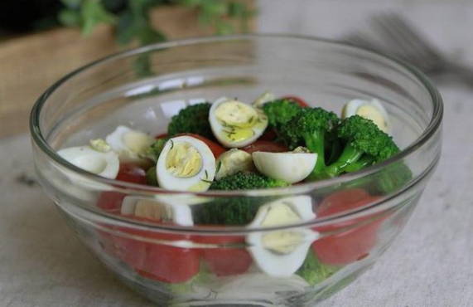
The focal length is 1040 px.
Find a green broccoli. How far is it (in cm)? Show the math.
Location: (235, 203)
Edges: (195, 222), (280, 180)
Apparent size = sqrt((280 - 195)^2 + (222 - 180)^2) = 95 px
True size ≈ 3.9 cm
Distance = focal length * true size / apparent size = 1040 * 3.9 / 95 = 42.7 cm
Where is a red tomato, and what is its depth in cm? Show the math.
Location: (349, 237)
Edges: (338, 264), (355, 189)
Apparent size = sqrt((355 - 338)^2 + (264 - 189)^2) = 77 px
True size ≈ 3.4 cm
Distance = focal length * true size / apparent size = 1040 * 3.4 / 77 = 45.9 cm
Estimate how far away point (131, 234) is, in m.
0.45
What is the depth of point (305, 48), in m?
0.62
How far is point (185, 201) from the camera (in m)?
0.42
